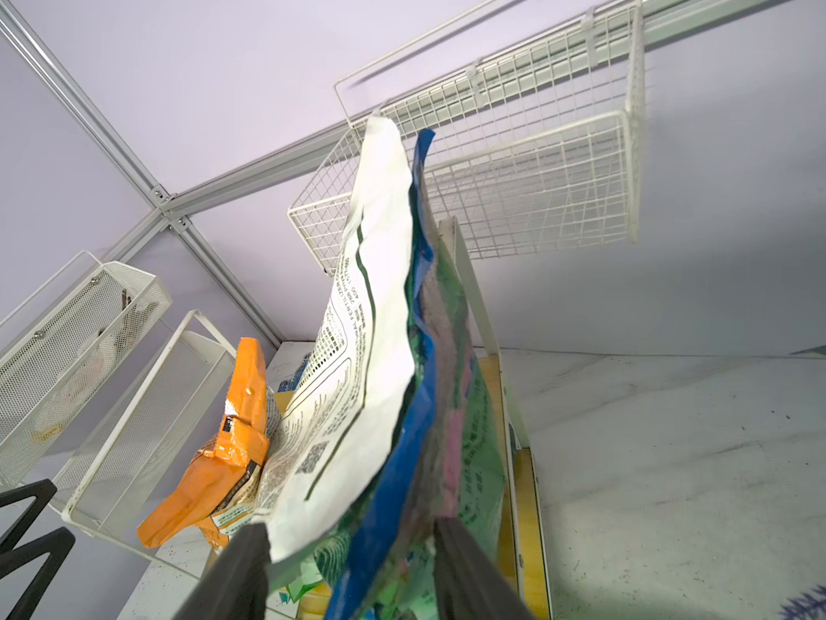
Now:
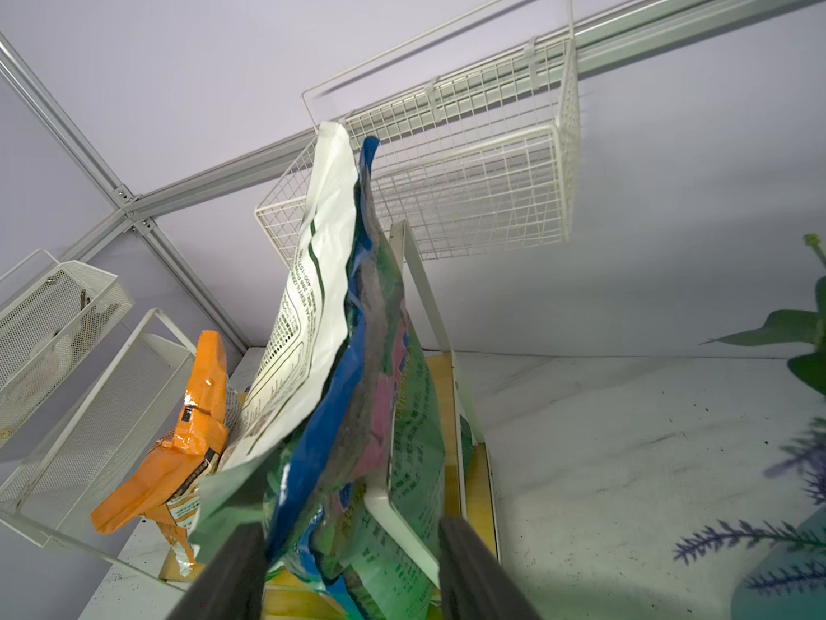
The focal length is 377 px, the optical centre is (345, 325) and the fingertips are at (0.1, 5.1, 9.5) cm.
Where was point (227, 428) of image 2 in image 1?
[267, 438]
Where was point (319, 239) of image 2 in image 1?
[368, 248]
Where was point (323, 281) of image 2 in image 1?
[374, 295]
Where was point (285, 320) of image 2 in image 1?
[329, 333]
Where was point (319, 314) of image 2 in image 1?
[370, 330]
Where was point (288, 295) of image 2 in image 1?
[333, 307]
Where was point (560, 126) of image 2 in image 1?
[629, 111]
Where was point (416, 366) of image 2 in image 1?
[474, 383]
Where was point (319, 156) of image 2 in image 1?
[365, 155]
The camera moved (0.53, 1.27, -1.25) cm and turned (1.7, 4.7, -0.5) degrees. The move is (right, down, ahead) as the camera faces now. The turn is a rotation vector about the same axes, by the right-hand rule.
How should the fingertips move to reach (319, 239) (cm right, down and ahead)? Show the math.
Same point in image 1: (368, 248)
Lens distortion: small, but non-square pixels can throw off triangulation
Depth ≈ 16.2 cm
Right of the camera ≈ -1.1 cm
Down from the camera ≈ -3.4 cm
Offset = (right, down, depth) − fingertips = (-1.1, -3.4, 16.2) − (0.1, 5.1, 9.5) = (-1.2, -8.5, 6.7) cm
Between the fingers? no
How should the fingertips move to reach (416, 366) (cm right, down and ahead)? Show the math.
Same point in image 1: (474, 383)
Lens distortion: small
Without the rotation = (474, 383) rotated by (-1.7, -4.7, 0.5) degrees = (440, 394)
Shift in y = 394 − 366 = 28 px
Pixels from centre = 394 − 325 = 69 px
Depth = (focal length × move down − pixels from centre × move ahead) ÷ shift = (377 × 1.27 − 69 × (-1.25)) ÷ 28 = (478.79 − (-86.25)) ÷ 28 = 565.04 ÷ 28 = 20.2 cm
Right of the camera ≈ 3.8 cm
Down from the camera ≈ 2.0 cm
Offset = (right, down, depth) − fingertips = (3.8, 2.0, 20.2) − (0.1, 5.1, 9.5) = (3.7, -3.1, 10.7) cm
Between the fingers? no
